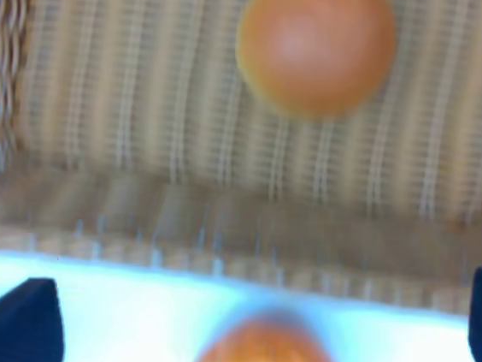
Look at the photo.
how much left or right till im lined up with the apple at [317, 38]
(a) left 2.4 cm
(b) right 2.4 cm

(b) right 2.4 cm

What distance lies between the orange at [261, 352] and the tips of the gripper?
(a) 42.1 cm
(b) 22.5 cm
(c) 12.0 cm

(c) 12.0 cm

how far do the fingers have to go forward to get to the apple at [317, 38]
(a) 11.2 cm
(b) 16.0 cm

(a) 11.2 cm

